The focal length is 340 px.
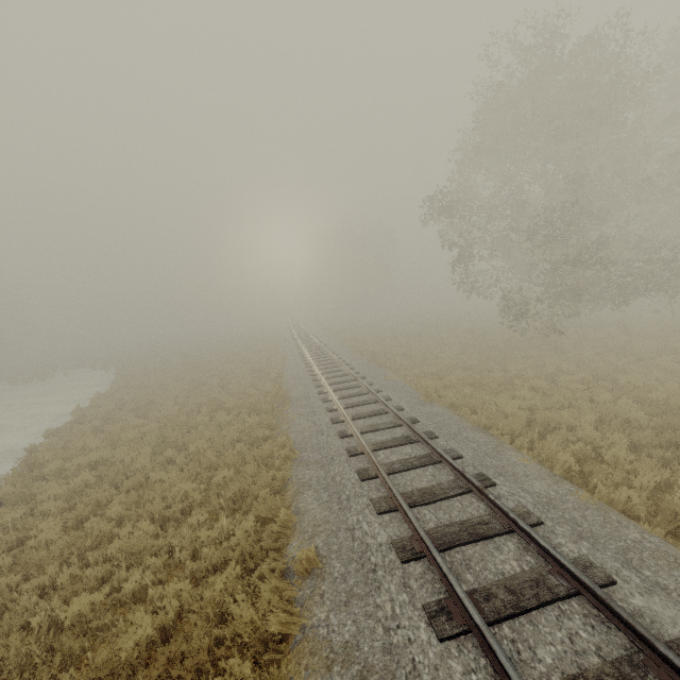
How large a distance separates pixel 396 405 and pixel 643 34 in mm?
20395

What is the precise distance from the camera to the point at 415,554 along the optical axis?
5.28 meters

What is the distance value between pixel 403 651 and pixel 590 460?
6.34m

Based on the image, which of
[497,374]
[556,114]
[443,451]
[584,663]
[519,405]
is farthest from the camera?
[556,114]

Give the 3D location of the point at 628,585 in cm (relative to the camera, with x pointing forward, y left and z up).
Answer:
(439, -372, -317)

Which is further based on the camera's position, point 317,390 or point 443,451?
point 317,390

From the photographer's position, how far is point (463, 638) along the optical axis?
4012 mm

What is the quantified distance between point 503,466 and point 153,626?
281 inches

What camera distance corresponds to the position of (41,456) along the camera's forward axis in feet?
40.2

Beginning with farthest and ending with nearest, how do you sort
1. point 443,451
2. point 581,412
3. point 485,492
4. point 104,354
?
point 104,354, point 581,412, point 443,451, point 485,492

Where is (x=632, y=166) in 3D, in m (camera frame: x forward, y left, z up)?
(19.62, -16.90, 10.03)

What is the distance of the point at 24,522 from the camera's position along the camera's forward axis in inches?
312

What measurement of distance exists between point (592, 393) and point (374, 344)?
17.4m

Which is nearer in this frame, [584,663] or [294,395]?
[584,663]

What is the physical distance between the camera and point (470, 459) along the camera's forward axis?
7918 mm

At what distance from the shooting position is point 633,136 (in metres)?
19.3

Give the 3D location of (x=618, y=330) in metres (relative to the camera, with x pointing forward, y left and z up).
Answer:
(21.56, -17.69, 0.57)

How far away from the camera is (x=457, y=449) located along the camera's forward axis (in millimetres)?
8438

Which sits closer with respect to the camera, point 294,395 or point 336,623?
point 336,623

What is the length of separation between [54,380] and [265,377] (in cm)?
3001
